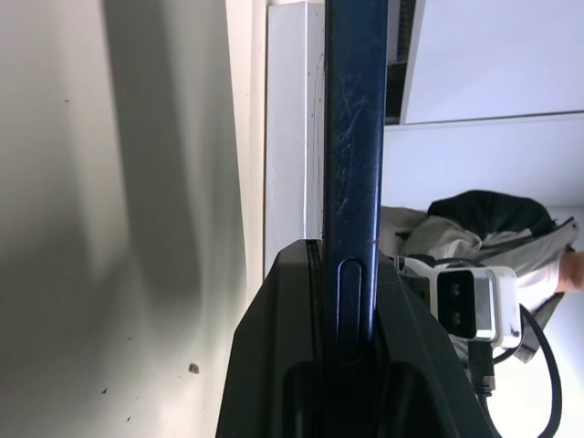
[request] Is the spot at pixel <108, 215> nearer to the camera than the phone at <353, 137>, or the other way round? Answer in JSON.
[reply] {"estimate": "phone at <353, 137>"}
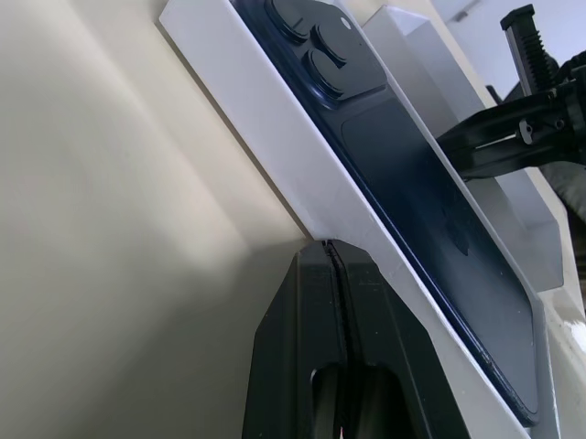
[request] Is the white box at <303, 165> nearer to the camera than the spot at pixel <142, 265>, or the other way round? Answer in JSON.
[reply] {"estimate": "spot at pixel <142, 265>"}
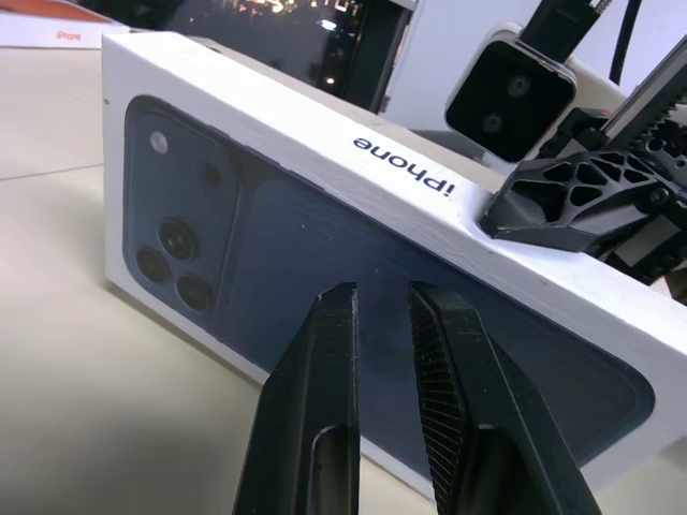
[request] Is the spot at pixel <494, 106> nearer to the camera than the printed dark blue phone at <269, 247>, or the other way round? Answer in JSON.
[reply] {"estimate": "printed dark blue phone at <269, 247>"}
